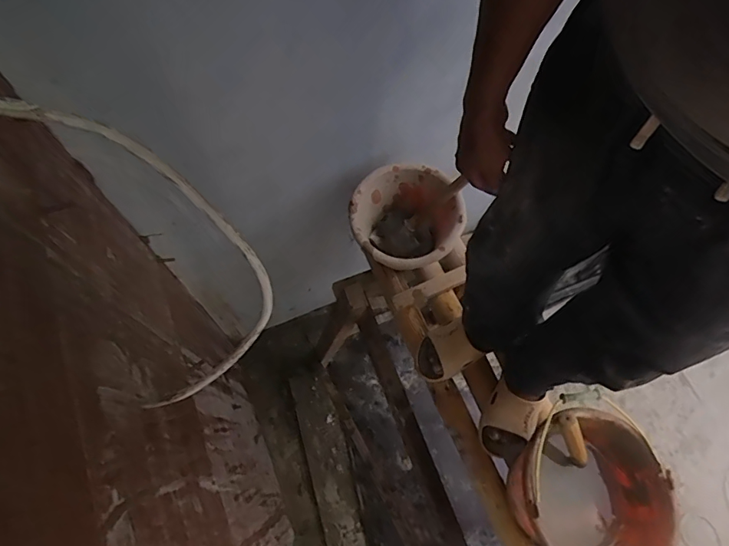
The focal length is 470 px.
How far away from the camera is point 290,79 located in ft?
2.635

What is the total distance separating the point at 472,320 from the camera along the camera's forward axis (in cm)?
97.4

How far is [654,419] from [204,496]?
6.165ft

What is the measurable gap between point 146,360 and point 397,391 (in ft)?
1.986

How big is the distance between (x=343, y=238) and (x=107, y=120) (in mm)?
798

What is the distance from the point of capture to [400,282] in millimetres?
1169

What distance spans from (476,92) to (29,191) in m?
0.526

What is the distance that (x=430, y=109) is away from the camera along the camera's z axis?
1.020 metres

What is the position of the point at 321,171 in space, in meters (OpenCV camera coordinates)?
(-0.100, -0.234, 1.077)

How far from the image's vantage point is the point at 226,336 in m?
1.594

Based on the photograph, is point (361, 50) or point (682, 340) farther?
point (361, 50)

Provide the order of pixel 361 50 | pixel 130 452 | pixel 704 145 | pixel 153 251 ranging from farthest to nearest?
1. pixel 153 251
2. pixel 361 50
3. pixel 130 452
4. pixel 704 145

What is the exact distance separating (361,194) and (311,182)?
132 millimetres

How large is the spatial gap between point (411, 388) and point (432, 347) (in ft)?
3.038

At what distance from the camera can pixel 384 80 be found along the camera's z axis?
0.906m

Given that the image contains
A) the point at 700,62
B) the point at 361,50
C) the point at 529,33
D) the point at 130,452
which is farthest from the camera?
the point at 361,50

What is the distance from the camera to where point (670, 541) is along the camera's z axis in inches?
30.85

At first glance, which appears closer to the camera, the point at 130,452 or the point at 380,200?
the point at 130,452

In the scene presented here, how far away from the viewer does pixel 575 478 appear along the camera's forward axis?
92.0 centimetres

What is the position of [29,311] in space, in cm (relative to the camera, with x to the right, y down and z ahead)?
(-33.4, 3.9, 46.5)

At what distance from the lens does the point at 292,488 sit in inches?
68.63

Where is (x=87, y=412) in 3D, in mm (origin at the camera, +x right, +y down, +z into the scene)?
(-306, 153, 515)

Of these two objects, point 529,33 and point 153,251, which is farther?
point 153,251
